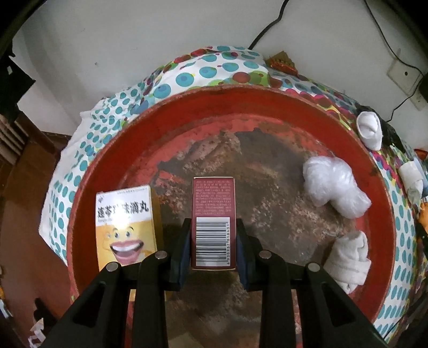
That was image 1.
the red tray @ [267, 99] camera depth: 0.17 m
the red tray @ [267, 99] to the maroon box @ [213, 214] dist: 0.14 m
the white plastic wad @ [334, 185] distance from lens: 0.12 m
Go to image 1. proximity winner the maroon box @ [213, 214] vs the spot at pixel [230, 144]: the maroon box @ [213, 214]
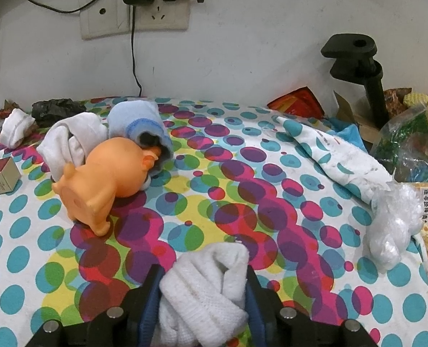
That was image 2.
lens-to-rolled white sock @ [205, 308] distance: 0.08 m
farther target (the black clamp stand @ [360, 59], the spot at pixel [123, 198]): the black clamp stand @ [360, 59]
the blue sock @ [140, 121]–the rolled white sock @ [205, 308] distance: 0.14 m
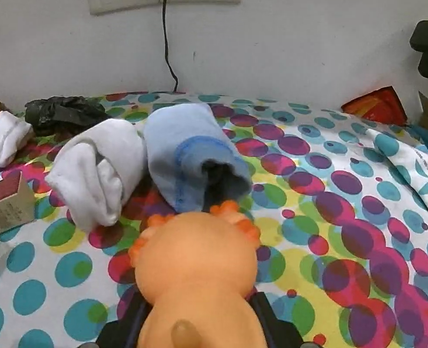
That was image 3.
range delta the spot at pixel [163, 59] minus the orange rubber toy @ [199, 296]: 0.22 m
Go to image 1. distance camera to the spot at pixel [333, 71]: 0.21 m
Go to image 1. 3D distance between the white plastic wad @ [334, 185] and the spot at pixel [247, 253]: 0.10 m
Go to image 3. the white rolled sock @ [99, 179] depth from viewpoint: 0.14 m
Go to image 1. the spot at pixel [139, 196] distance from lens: 0.11 m
